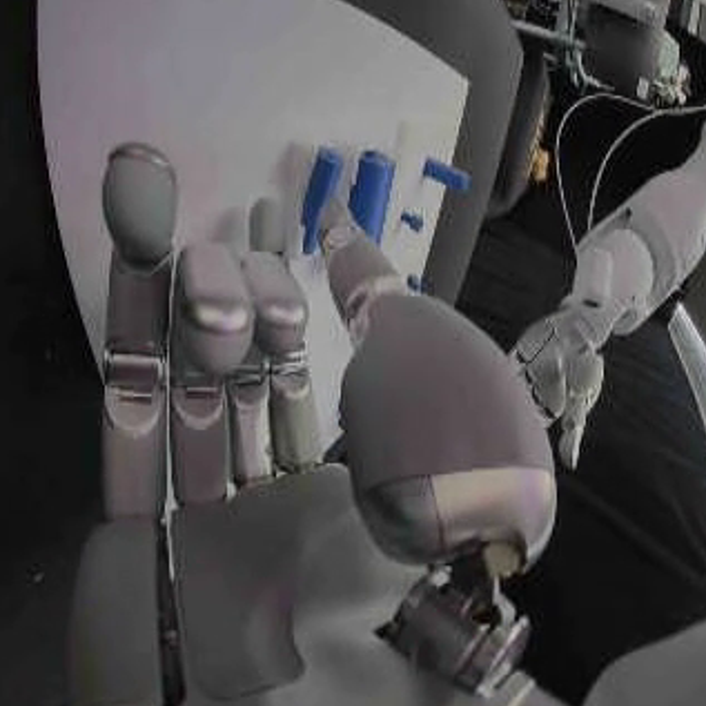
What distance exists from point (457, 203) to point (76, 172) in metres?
0.482

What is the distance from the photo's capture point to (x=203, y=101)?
9.1 centimetres

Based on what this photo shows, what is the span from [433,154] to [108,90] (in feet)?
0.937

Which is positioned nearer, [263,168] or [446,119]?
[263,168]

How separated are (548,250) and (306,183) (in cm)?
316.9

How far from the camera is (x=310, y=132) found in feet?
0.467

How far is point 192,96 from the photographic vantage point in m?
0.087

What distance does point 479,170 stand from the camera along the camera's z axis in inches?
18.88

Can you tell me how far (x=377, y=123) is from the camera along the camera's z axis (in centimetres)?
18.2

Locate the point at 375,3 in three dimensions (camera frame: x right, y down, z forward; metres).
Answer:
(0.019, -0.171, 0.133)

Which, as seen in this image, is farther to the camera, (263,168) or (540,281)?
(540,281)

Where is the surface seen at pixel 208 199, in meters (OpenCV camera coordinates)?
(-0.064, -0.054, 0.115)

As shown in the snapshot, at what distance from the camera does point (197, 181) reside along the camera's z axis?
10.6 centimetres

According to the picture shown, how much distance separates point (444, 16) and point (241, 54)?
0.716 feet

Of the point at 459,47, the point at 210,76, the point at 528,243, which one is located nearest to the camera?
the point at 210,76

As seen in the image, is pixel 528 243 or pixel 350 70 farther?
pixel 528 243

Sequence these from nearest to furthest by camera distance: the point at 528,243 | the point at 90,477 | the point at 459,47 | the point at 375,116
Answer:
the point at 90,477 → the point at 375,116 → the point at 459,47 → the point at 528,243

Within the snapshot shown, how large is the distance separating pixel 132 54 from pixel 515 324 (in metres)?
1.813

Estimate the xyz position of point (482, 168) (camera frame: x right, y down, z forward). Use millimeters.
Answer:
(249, -267, 490)

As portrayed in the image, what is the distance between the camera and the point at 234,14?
81 mm

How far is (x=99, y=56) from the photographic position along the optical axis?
5.3 cm

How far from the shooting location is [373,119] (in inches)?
6.98

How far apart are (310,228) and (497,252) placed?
7.762 feet
